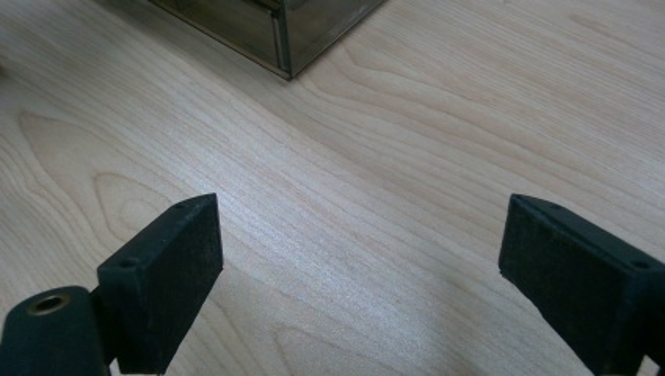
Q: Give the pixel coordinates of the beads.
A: I can't spot any beads.
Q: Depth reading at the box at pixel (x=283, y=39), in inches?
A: ~5.6 inches.
